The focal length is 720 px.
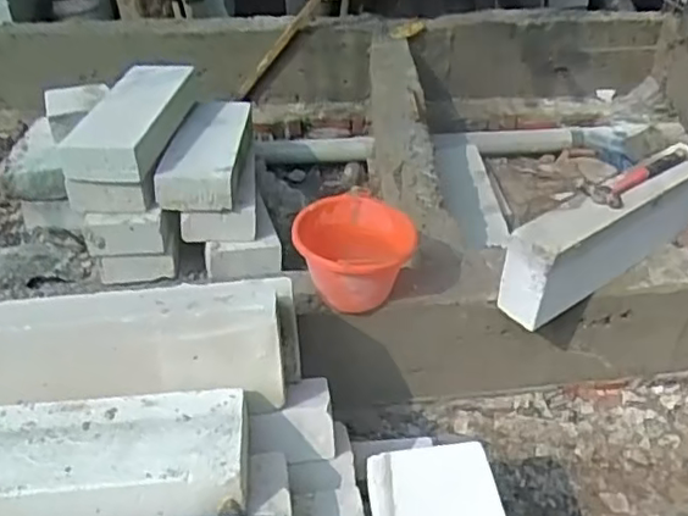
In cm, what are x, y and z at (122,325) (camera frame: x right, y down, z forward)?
(-36.1, 10.9, 118.9)

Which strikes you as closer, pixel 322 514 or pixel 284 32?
pixel 322 514

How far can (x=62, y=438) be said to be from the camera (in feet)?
3.645

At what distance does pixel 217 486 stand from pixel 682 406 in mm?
1136

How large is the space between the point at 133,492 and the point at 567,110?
6.854 feet

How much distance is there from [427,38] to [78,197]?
120.9cm

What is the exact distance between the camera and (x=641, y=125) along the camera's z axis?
8.431 ft

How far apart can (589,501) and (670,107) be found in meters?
1.728

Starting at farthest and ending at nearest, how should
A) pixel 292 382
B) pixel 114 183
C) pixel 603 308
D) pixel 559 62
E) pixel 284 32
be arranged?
1. pixel 559 62
2. pixel 284 32
3. pixel 114 183
4. pixel 603 308
5. pixel 292 382

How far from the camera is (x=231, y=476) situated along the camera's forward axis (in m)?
1.066

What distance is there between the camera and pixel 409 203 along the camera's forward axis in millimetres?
1853

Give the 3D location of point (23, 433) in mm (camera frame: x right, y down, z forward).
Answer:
(-488, 268, 1118)

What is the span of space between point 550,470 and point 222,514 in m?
0.786

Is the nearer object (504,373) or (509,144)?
(504,373)

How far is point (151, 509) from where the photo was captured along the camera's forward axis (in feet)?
3.515

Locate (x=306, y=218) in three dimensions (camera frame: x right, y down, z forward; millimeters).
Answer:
(-73, -76, 1418)

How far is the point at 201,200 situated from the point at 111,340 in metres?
0.635

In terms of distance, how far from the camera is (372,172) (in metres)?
2.358

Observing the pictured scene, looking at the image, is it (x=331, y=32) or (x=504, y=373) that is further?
(x=331, y=32)

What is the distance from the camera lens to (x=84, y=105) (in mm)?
1962

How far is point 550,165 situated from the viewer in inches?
95.81

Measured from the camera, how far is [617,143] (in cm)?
245.6

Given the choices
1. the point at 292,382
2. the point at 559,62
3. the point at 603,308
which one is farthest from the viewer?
the point at 559,62
